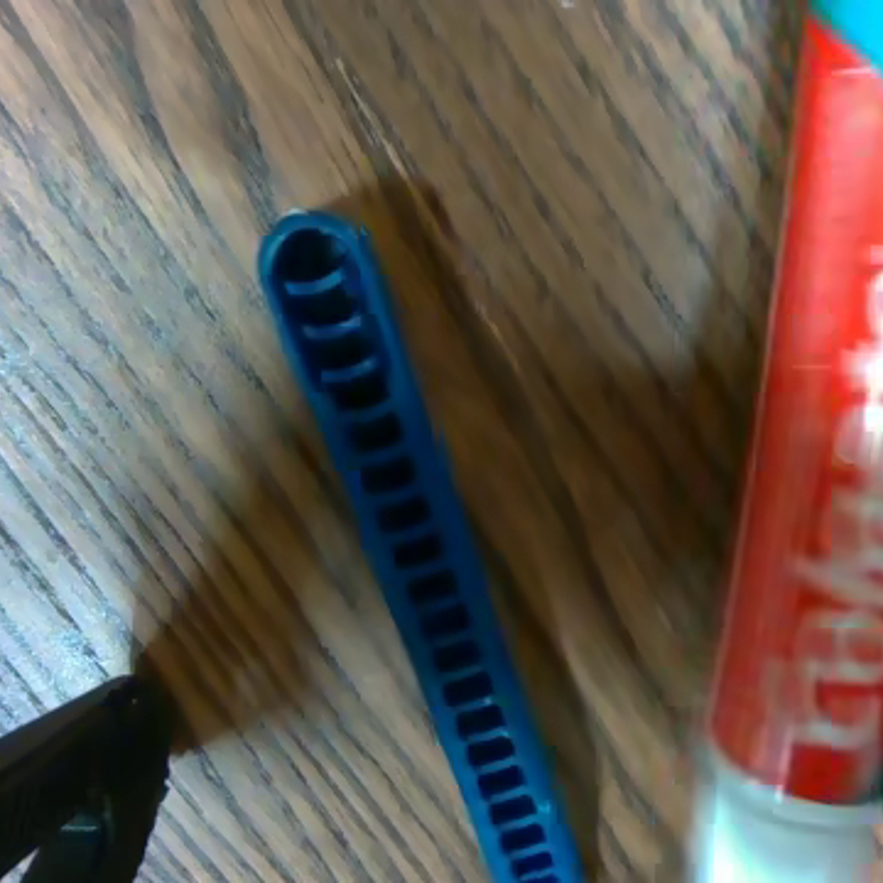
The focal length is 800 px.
The side of the image the blue comb @ x=408, y=577 must move toward to reach the toothpaste tube @ x=874, y=467 is the right.
The vertical direction in the image that takes the gripper toward the toothpaste tube @ x=874, y=467 is up.
